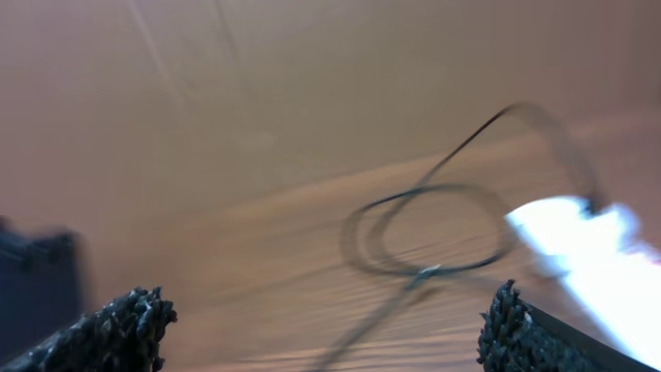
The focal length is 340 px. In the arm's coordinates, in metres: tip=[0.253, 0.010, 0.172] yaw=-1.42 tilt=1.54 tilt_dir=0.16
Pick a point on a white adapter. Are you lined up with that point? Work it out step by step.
White adapter: pixel (591, 252)
Spot straight below the gripper: below the picture
Gap right in the picture ≈ 0.177 m
Gap up in the picture ≈ 0.142 m
Picture right, in the arm's axes = (cos(yaw), sin(yaw)) = (cos(-1.42), sin(-1.42)) = (0.150, -0.989)
Picture up, in the arm's axes = (-sin(yaw), cos(yaw)) = (0.989, 0.150)
Move = gap right · picture right + gap up · picture up = 0.177 · (0.150, -0.989) + 0.142 · (0.989, 0.150) = (0.167, -0.154) m
New position = tip + move = (0.253, 0.010) + (0.167, -0.154) = (0.420, -0.144) m
Length of the move = √(0.167² + (-0.154)²) = 0.227 m
Lined up (within 0.02 m)? 0.227 ≥ 0.02, so no
